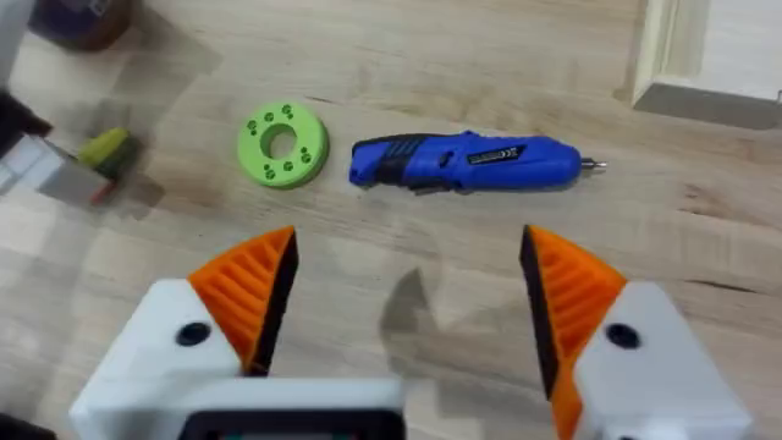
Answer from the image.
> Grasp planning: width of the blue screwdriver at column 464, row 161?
2 inches.
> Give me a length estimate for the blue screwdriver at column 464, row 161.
8 inches.
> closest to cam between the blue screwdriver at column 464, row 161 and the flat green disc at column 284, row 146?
The blue screwdriver.
